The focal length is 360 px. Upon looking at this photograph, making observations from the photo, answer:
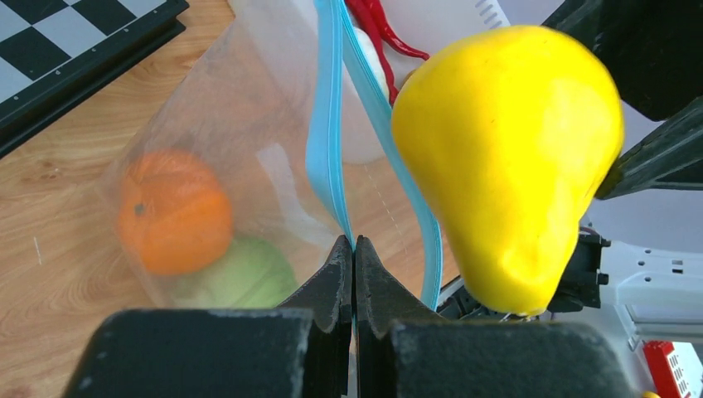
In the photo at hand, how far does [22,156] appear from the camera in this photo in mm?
292

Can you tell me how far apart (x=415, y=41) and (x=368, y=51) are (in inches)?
4.32

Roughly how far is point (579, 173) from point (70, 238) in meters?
0.360

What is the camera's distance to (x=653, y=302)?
387 millimetres

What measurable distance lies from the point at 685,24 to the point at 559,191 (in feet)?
0.382

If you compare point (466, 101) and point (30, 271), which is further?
point (30, 271)

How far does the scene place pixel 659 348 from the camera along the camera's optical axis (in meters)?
0.675

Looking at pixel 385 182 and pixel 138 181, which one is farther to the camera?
pixel 385 182

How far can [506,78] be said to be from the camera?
91 millimetres

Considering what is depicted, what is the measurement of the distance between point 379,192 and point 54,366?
1.155 ft

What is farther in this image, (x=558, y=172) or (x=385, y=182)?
(x=385, y=182)

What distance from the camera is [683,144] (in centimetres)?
10.2

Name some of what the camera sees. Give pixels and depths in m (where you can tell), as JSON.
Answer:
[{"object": "green cabbage", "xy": [244, 278]}, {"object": "teal-blue zipper", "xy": [327, 149]}, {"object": "red pepper", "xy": [380, 23], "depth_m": 0.515}]

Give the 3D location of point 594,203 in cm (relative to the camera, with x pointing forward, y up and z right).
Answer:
(70.0, -0.2, 46.6)

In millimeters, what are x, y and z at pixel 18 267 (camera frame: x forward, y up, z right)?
(273, -50, -262)

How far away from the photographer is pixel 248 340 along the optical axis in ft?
0.107

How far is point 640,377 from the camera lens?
0.665 metres

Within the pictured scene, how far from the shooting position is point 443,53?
3.98 inches
